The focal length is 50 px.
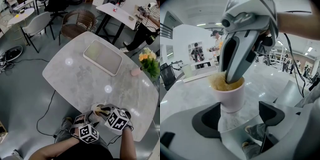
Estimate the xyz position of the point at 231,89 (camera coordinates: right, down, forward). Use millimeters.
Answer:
(-23, 24, 118)

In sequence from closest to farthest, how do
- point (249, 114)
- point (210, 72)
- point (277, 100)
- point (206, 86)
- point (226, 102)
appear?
1. point (226, 102)
2. point (249, 114)
3. point (277, 100)
4. point (206, 86)
5. point (210, 72)

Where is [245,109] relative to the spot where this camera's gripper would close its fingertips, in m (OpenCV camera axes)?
(0.009, 0.043, 0.028)

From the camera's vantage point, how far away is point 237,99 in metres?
0.103

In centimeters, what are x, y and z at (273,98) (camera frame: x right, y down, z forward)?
(14.3, 7.8, 16.8)

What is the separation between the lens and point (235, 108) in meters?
0.119

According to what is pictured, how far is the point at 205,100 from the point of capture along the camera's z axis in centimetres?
15.7

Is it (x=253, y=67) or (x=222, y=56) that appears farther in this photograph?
(x=253, y=67)

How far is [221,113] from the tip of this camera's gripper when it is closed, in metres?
0.083

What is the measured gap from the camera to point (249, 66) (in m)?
0.099

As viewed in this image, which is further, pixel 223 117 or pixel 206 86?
pixel 206 86

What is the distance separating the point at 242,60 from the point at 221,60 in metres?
0.065

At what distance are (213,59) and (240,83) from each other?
1.546 m

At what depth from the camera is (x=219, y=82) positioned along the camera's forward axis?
4.09 inches

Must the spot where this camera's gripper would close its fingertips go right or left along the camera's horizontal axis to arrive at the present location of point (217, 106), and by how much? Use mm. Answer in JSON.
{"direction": "left", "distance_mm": 38}

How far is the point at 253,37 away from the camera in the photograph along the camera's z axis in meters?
0.060

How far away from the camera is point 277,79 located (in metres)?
0.300

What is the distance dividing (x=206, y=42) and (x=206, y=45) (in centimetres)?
22.5

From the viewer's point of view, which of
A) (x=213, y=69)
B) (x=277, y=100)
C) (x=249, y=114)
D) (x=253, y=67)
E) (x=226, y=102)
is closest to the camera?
(x=226, y=102)

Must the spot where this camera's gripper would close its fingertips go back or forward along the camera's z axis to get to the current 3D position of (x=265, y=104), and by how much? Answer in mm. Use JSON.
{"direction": "back", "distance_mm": 57}

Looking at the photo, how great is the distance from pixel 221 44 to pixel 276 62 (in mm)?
3112

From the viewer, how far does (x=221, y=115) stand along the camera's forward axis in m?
0.118

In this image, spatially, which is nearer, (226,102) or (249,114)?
(226,102)

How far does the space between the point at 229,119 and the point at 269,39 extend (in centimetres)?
22.8

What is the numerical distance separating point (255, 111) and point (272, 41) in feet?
0.645

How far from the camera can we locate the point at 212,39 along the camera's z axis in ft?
7.134

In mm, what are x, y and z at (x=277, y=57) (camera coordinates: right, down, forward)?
(2375, -1406, 2343)
